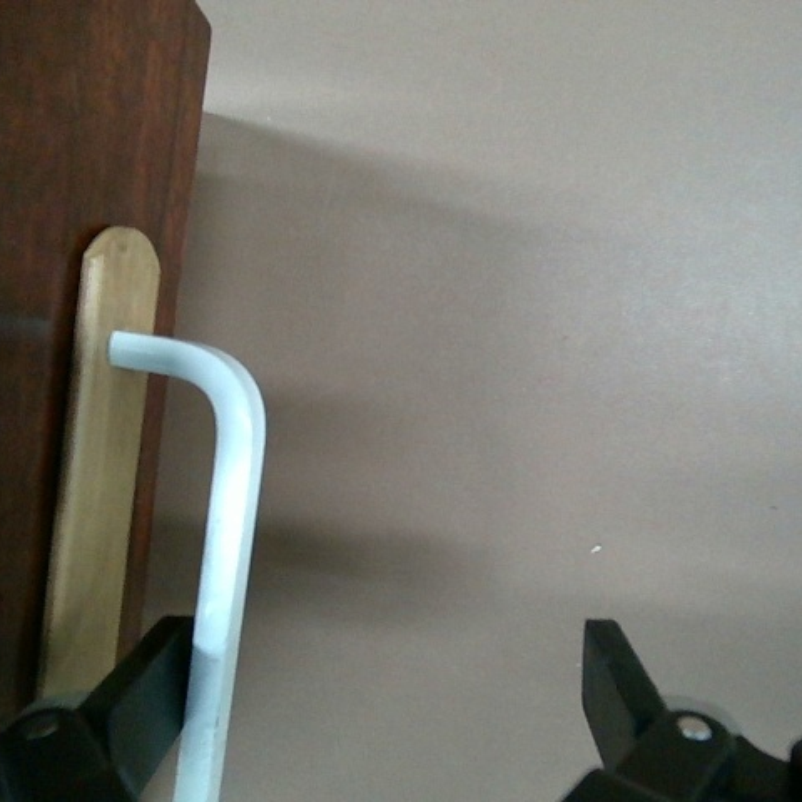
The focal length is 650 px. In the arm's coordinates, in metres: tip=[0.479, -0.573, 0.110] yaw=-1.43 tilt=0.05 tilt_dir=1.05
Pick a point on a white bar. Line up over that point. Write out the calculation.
White bar: at (203, 366)
Spot straight below the gripper: (421, 536)
Offset right in the image ≈ -0.035 m
Offset up in the image ≈ 0.073 m
Image right, in the arm's axes = (cos(yaw), sin(yaw)) = (cos(-1.43), sin(-1.43)) = (0.140, -0.990)
Image up, in the arm's axes = (-sin(yaw), cos(yaw)) = (0.990, 0.140)
Move = offset right * image right + offset up * image up = -0.035 * (0.140, -0.990) + 0.073 * (0.990, 0.140) = (0.067, 0.045) m
Target = tip + move = (0.479, -0.573) + (0.067, 0.045) = (0.546, -0.528) m
Length of the move = sqrt(0.067^2 + 0.045^2) = 0.081 m
Already lined up (within 0.02 m)? 0.081 >= 0.02, so no
